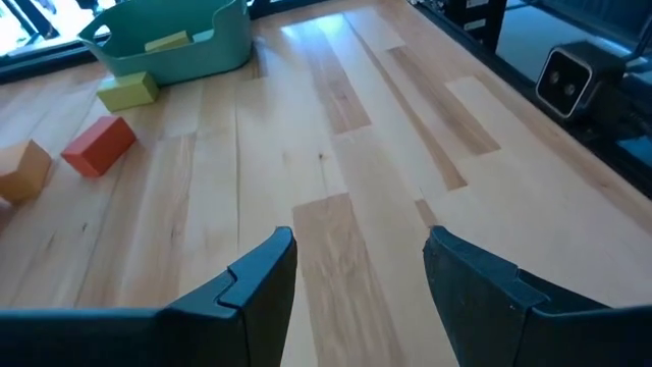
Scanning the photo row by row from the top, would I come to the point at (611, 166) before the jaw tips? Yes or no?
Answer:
Yes
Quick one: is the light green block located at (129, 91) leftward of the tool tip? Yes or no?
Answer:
Yes
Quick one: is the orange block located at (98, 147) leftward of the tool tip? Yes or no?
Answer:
Yes
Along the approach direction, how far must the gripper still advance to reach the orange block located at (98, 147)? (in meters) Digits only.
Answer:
0.227
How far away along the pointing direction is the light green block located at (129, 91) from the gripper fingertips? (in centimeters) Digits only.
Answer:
32.6
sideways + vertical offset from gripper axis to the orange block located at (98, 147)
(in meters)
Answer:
left: 0.245 / down: 0.020
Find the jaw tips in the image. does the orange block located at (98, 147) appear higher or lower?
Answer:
Higher
